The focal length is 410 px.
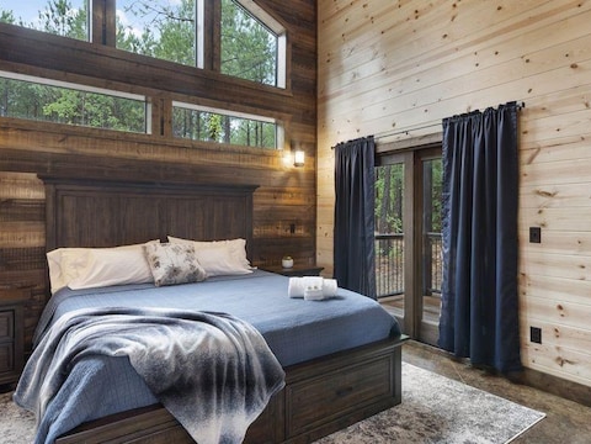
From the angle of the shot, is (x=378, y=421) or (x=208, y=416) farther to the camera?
(x=378, y=421)

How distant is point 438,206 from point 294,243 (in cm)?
186

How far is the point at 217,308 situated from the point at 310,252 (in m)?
2.84

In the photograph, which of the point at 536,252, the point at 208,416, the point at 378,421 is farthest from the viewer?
the point at 536,252

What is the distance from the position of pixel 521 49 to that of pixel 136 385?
3.54 metres

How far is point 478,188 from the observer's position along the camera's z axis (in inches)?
133

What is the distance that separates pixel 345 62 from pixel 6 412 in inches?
181

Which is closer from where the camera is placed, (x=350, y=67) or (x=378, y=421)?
(x=378, y=421)

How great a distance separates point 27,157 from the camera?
135 inches

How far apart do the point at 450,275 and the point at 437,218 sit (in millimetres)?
645

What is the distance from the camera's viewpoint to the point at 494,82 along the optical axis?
340 centimetres

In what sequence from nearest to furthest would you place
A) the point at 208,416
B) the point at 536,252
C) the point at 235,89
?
the point at 208,416 → the point at 536,252 → the point at 235,89

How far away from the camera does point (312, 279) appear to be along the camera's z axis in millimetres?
2878

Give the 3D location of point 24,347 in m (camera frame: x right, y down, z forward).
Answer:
(-2.10, 0.97, 3.12)

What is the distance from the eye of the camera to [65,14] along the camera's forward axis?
12.1ft

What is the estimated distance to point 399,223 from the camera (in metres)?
4.37

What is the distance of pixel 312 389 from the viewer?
236 cm

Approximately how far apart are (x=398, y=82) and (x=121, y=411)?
150 inches

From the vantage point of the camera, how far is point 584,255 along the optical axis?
2.87 metres

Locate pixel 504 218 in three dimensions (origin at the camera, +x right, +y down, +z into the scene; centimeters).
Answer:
(165, -2, 323)

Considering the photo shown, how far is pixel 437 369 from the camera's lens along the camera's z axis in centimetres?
347

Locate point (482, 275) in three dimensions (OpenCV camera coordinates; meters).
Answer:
(1.55, 0.45, 3.39)

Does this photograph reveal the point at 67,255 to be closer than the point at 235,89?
Yes
